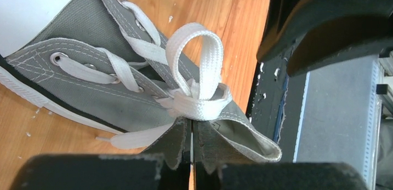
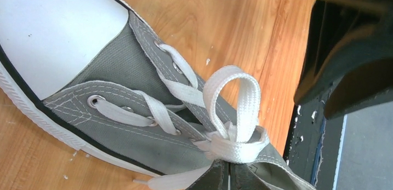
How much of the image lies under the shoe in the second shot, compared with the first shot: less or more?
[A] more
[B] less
[B]
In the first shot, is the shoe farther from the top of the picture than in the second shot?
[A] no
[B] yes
[A]
